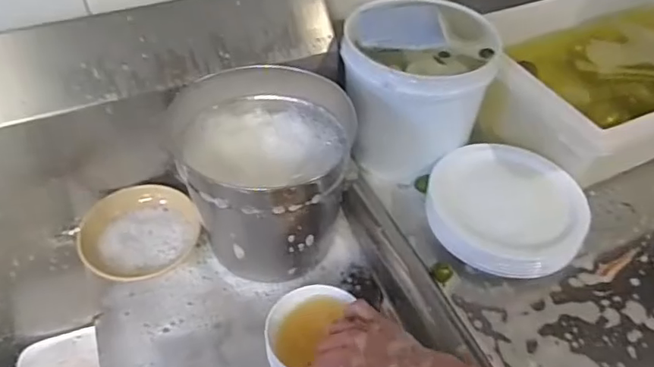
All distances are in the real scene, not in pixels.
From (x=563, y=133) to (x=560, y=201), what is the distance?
8.3 centimetres

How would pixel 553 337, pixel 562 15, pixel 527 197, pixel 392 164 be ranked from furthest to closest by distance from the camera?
pixel 562 15 > pixel 392 164 > pixel 527 197 > pixel 553 337

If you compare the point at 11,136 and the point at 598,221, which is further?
the point at 598,221

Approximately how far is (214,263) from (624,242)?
20.53 inches

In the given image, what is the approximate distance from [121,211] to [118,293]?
0.356ft

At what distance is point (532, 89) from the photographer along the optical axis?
0.67 m

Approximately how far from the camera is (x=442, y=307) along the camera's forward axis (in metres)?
0.60

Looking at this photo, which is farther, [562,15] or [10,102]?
[562,15]

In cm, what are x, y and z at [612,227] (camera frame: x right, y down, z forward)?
(37.3, 5.8, 70.6)

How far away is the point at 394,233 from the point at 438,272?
7.0 cm

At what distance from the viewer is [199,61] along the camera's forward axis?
64.5cm

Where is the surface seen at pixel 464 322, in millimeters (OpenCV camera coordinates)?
(152, 154, 598)

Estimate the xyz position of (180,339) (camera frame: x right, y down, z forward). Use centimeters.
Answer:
(-16.8, 17.8, 61.9)

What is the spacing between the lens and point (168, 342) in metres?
0.62

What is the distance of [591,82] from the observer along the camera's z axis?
32.16 inches

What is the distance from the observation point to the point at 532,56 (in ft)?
2.63

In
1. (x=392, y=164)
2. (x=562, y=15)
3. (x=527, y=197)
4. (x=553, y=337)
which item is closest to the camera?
(x=553, y=337)

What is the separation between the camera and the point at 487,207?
2.156 ft

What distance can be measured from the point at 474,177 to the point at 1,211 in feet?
1.92

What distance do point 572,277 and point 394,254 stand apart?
210 mm

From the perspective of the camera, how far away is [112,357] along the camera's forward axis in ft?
1.99

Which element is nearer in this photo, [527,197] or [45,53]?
[45,53]

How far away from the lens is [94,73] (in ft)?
2.00
